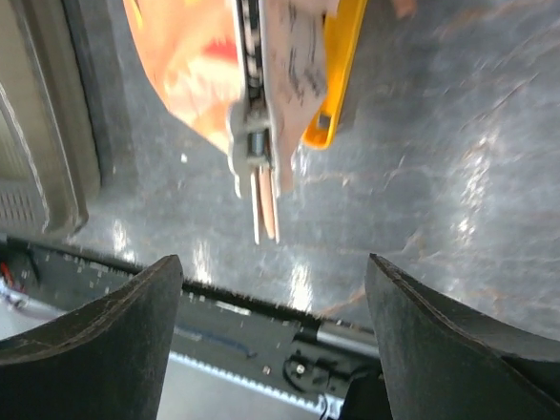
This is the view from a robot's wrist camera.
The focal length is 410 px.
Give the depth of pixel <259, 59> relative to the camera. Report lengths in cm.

The camera is 17.1 centimetres from pixel <259, 59>.

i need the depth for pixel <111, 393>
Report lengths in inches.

Roughly 3.4 inches.

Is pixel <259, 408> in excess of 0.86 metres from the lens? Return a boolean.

false

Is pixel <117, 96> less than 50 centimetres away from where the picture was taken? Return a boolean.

true

